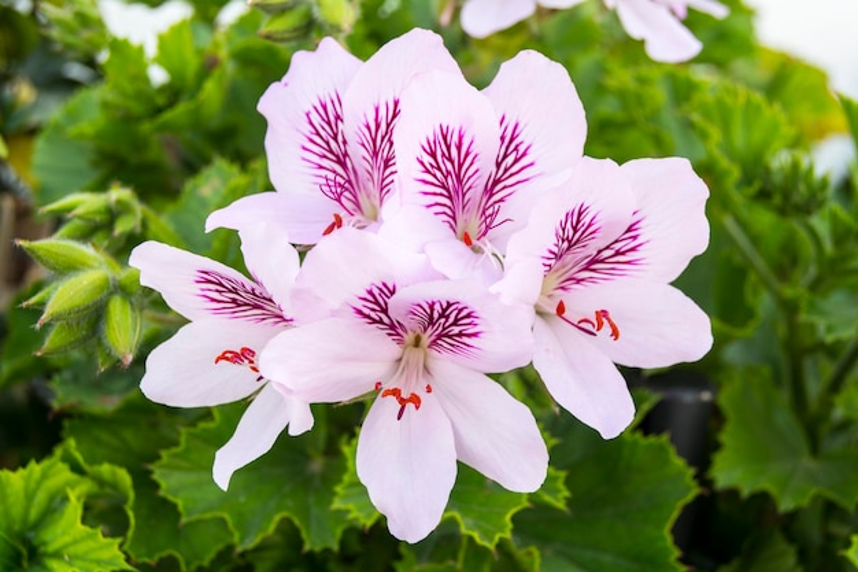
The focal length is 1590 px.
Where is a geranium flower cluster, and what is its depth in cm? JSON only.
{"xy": [431, 273], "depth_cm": 23.2}
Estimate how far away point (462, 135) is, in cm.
24.0
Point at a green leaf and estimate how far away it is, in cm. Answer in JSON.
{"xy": [255, 484], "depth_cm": 31.1}
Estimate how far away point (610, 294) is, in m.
0.250
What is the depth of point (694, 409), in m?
0.342
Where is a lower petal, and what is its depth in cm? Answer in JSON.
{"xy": [407, 465], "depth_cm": 23.9}
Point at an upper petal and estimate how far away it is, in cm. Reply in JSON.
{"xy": [309, 121], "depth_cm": 25.6}
